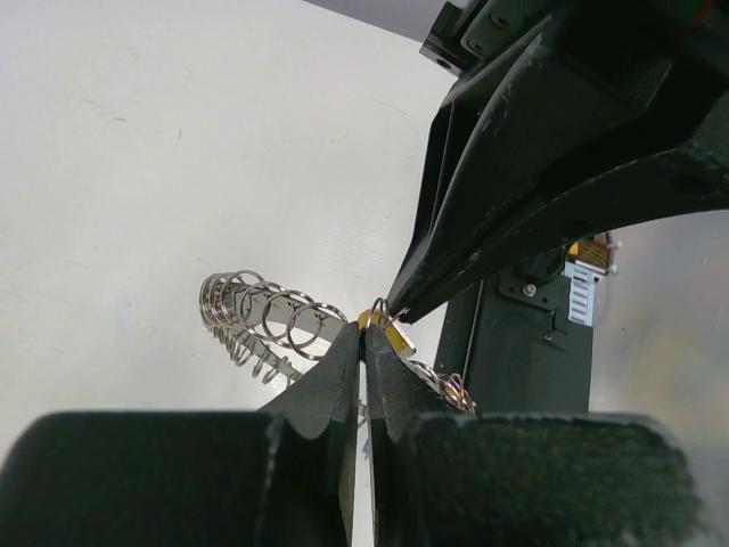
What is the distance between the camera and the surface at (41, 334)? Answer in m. 0.400m
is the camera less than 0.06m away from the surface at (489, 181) No
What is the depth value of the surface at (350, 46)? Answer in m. 0.609m
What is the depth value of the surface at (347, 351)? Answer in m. 0.114m
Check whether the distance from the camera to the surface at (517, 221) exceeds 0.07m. Yes
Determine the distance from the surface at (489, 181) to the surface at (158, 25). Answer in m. 0.618m
